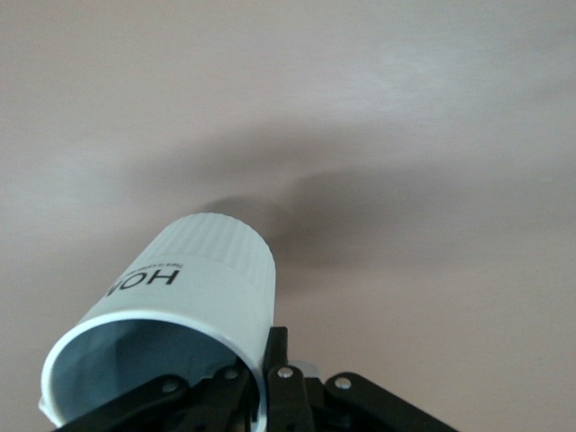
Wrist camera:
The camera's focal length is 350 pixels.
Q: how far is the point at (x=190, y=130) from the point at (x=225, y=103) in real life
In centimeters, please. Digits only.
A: 3.5
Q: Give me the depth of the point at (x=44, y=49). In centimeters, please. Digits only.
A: 26.7
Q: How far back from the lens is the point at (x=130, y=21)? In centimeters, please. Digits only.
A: 25.4
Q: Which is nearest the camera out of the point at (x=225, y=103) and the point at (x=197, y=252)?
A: point at (x=197, y=252)
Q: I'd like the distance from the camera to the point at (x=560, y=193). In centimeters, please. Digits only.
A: 25.0
